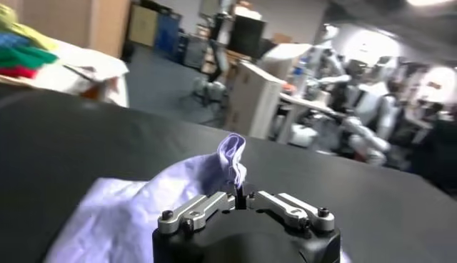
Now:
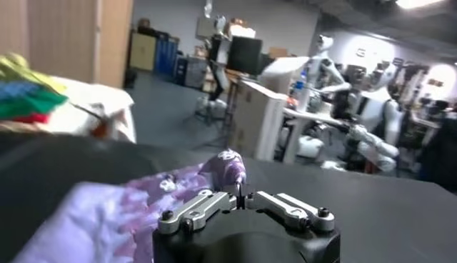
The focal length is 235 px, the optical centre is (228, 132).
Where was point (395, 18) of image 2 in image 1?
[404, 15]
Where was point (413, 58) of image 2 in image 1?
[415, 58]
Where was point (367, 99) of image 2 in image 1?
[364, 92]
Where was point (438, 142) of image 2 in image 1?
[428, 142]
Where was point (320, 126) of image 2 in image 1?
[314, 116]
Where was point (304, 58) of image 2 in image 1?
[306, 46]
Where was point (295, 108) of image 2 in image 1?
[292, 94]
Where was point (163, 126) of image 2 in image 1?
[158, 102]
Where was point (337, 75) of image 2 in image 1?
[337, 67]
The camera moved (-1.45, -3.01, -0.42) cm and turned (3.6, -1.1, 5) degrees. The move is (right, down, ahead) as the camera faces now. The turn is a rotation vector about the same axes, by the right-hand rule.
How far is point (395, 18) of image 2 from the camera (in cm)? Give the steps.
Same point in image 1: (404, 15)
Lens distortion: small
With the camera's turn undone = (404, 15) rotated by (-3.6, 1.1, -5) degrees = (395, 17)
Parallax in y = 17 - 18 = -1 px, too small to triangulate
Estimated depth ~ 555.1 cm
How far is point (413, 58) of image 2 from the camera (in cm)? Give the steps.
Same point in image 1: (415, 58)
Lens distortion: small
With the camera's turn undone = (415, 58) rotated by (-3.6, 1.1, -5) degrees = (412, 57)
Parallax in x = 412 - 413 = -1 px, too small to triangulate
Estimated depth ~ 581.6 cm
